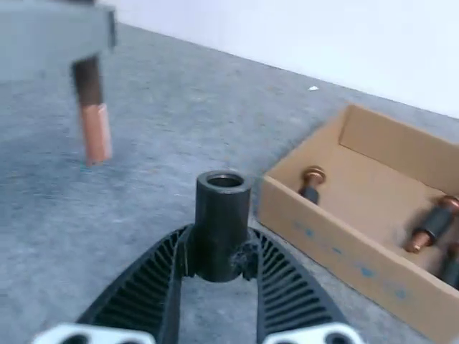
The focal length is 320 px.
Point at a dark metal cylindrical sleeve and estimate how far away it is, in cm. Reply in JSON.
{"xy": [220, 232], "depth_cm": 10.8}
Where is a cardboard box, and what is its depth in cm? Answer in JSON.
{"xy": [388, 168], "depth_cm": 32.7}
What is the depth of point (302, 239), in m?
0.242
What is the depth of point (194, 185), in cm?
30.2
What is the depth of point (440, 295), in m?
0.182
